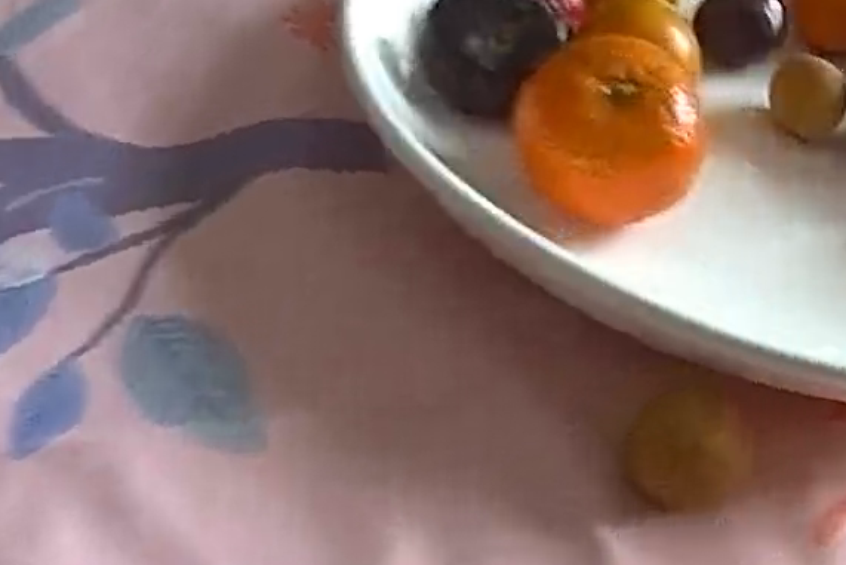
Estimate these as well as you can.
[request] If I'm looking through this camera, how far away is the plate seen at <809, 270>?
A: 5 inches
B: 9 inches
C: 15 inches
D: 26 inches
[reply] B
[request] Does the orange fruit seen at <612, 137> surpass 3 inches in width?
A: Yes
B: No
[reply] B
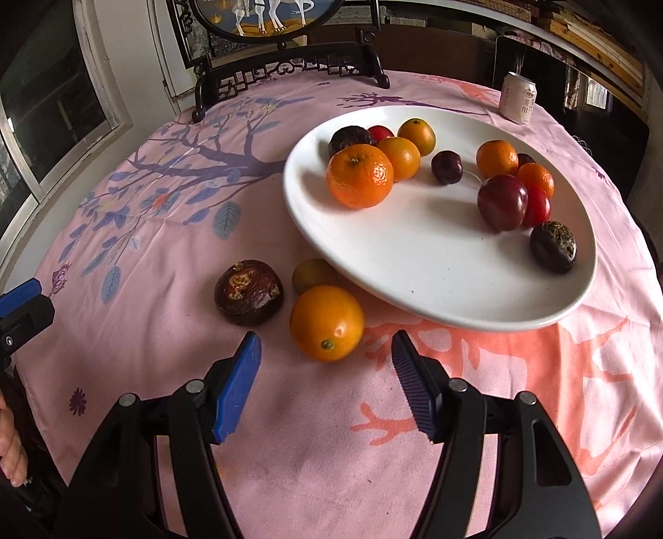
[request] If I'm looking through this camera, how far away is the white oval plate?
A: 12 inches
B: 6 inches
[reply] B
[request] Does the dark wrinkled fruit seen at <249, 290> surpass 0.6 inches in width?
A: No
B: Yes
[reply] B
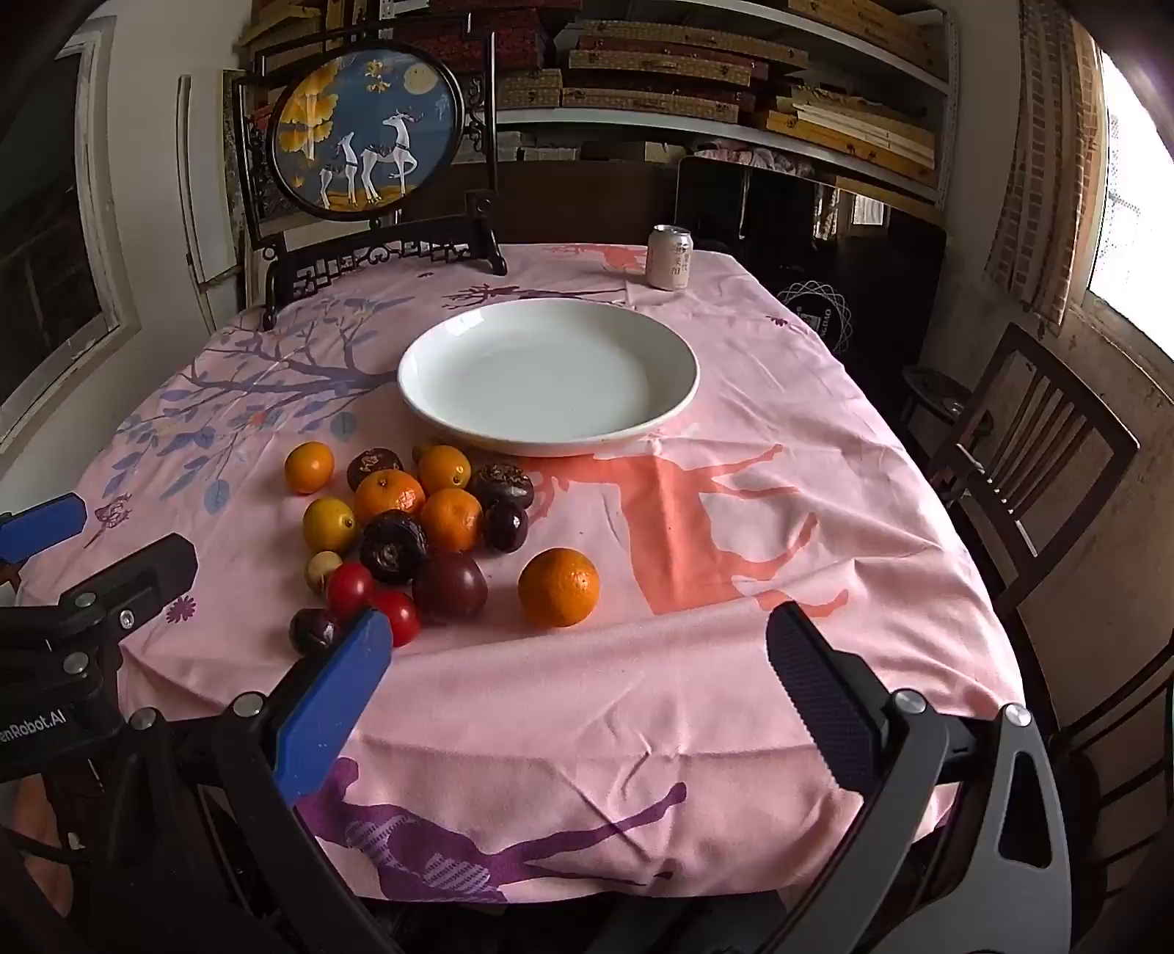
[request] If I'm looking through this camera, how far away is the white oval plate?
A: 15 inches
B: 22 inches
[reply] A
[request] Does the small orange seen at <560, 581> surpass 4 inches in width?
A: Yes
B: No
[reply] B
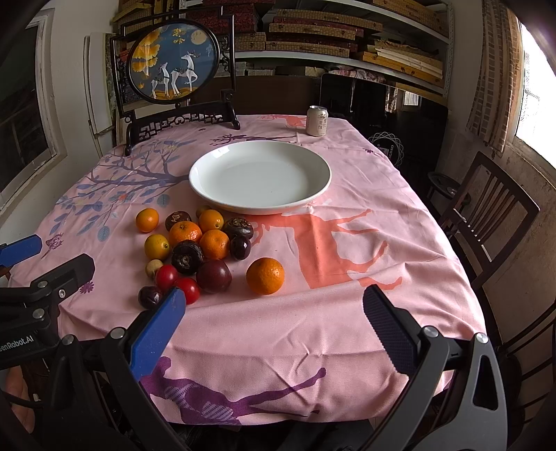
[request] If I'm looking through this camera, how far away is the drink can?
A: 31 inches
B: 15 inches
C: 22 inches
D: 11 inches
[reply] C
